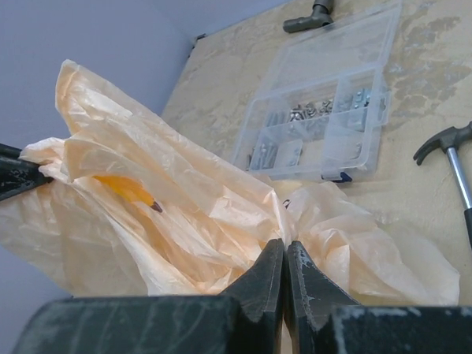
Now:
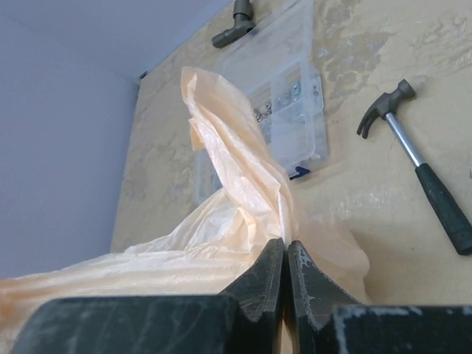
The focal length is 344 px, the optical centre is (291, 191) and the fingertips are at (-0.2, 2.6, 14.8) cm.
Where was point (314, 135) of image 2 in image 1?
[370, 146]
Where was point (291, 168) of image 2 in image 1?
[335, 172]
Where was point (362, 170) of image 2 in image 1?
[407, 195]
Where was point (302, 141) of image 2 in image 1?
[351, 148]
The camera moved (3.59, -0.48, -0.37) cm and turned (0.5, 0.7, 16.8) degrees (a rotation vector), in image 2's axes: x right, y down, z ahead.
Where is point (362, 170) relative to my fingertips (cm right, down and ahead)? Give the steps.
Match in image 1: (407, 195)
Lens distortion: small
Without the rotation = (407, 195) rotated by (-0.5, -0.7, -16.8) degrees = (399, 165)
Disparity in x = 399 - 362 = 37 px
Pixels from centre = 399 - 291 = 108 px
Depth = (focal length * move right - pixels from centre * move ahead) / disparity = (344 * 3.59 - 108 * (-0.37)) / 37 = (1234.96 - (-39.96)) / 37 = 1274.92 / 37 = 34.5 cm
Right of the camera = (x - centre x) * depth / focal length = (362 - 291) * 34.5 / 344 = 7.1 cm
Down from the camera = (y - centre y) * depth / focal length = (170 - 191) * 34.5 / 344 = -2.1 cm
From the fingertips = (right, down, depth) - fingertips = (7.1, -2.1, 34.5) - (-0.2, 2.6, 14.8) = (7.3, -4.7, 19.7) cm
Would the fingertips close on that exact spot? no
